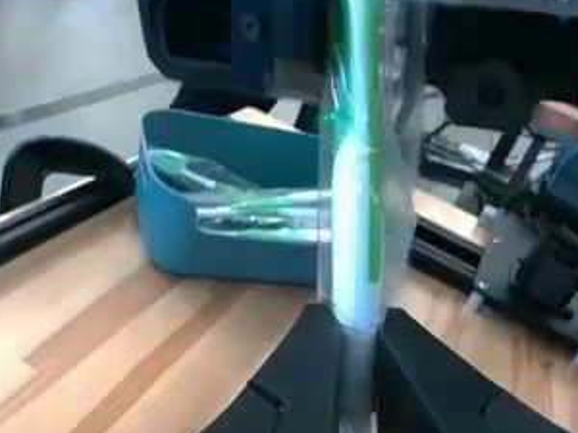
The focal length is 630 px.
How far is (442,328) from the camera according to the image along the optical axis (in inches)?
20.93

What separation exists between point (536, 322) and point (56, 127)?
2218 mm

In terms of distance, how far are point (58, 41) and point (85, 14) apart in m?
0.525

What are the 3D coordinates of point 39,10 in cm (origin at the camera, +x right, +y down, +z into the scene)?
(-135.6, -111.9, 343.8)

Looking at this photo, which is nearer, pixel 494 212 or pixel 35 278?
pixel 35 278

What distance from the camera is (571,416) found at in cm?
48.2

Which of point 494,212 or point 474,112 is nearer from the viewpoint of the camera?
point 474,112

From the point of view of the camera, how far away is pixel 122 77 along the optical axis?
302.1cm

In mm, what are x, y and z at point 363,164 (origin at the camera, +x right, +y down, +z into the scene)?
(12, -8, 98)

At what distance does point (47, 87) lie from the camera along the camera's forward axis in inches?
106.16

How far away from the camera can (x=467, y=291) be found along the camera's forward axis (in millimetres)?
593

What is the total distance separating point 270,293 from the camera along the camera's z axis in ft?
1.636

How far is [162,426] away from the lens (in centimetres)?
35.8

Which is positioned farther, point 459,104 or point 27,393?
point 27,393

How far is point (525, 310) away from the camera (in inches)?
22.42

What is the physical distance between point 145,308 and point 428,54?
32.4 cm

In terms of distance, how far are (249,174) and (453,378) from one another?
50.4 centimetres

